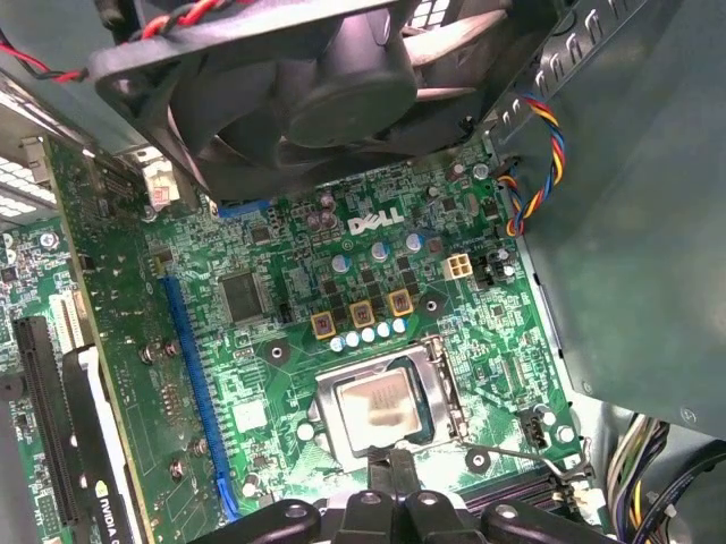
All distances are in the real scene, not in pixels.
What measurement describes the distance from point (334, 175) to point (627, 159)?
9.9 centimetres

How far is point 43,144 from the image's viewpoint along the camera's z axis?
0.456 ft

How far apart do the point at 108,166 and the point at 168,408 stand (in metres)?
0.095

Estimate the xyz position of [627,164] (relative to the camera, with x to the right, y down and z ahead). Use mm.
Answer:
(85, -36, 143)

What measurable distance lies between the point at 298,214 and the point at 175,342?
0.260 feet

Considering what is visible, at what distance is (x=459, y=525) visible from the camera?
0.095m

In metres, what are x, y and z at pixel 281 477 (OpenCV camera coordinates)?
(-0.037, 0.091, 0.202)

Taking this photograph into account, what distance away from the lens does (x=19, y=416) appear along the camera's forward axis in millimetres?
195

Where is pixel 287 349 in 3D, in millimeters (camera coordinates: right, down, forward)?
(-35, 33, 208)

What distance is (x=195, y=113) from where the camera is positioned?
0.108 m

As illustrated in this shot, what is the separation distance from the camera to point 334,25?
94 mm

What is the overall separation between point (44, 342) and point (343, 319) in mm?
132

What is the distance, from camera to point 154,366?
0.163 m

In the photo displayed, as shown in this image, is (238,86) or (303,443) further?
(303,443)

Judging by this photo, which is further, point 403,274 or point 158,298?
point 403,274

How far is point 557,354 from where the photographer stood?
0.225 metres

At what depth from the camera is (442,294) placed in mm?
215

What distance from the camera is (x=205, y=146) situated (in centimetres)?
11.9

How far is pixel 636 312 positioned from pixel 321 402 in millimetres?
132

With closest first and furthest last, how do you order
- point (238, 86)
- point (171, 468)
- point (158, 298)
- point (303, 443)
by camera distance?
point (238, 86), point (171, 468), point (158, 298), point (303, 443)

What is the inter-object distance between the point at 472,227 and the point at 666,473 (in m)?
0.160

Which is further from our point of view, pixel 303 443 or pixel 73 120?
pixel 303 443

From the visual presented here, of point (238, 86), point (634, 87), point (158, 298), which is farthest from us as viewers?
point (158, 298)
